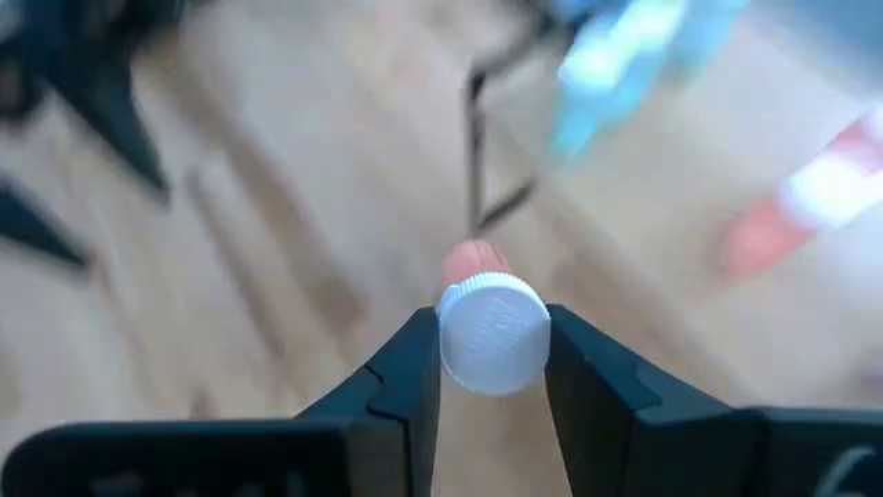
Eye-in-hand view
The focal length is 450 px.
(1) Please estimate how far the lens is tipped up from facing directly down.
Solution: 22°.
